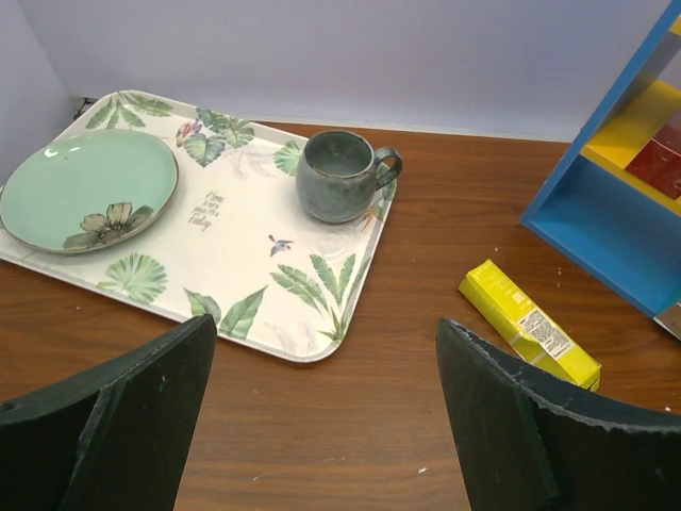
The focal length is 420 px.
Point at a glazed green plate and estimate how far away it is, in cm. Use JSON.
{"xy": [93, 188], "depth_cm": 50.6}
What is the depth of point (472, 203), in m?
0.570
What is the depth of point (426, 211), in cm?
55.4
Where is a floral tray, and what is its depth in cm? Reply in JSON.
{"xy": [232, 252], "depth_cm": 48.2}
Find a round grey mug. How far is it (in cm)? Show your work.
Pixel: (338, 181)
Opposite edges: (328, 222), (361, 136)
Span in pixels = sqrt((361 - 328)^2 + (222 - 136)^2) = 92 px
Physical span ≈ 10.7 cm
Distance from the camera = focal length * physical span / span in pixels = 420 * 10.7 / 92 = 48.8 cm
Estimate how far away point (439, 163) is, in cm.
61.0
